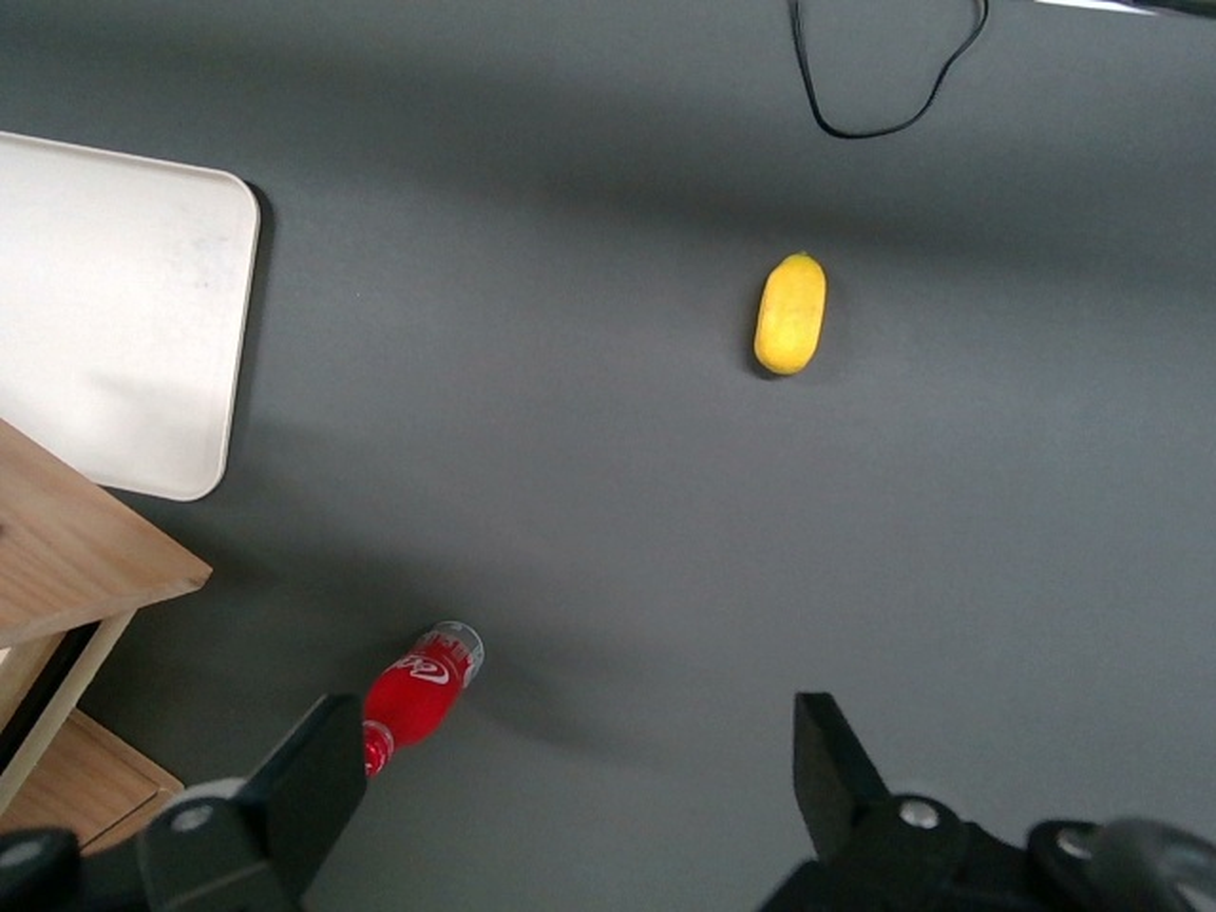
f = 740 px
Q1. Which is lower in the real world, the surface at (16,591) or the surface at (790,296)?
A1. The surface at (790,296).

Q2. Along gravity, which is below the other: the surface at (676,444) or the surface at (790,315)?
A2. The surface at (676,444).

